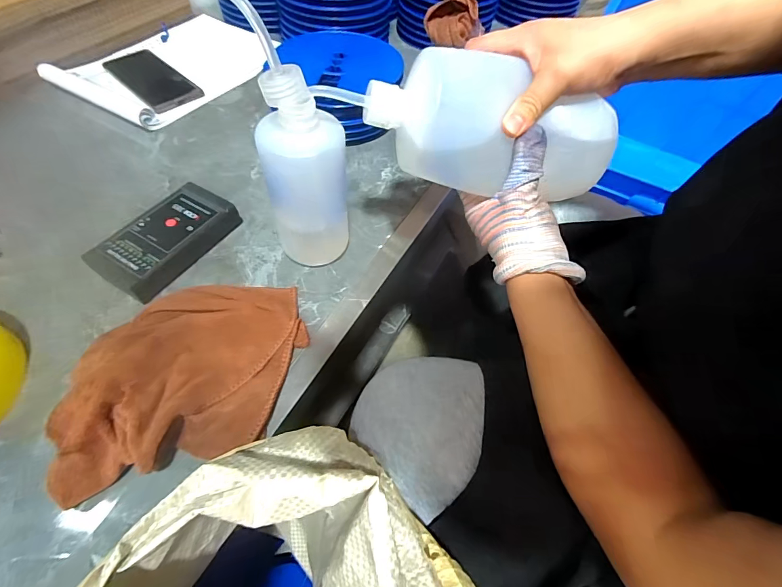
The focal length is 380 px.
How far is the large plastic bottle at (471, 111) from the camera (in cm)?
30.1
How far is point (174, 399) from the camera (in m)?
0.286
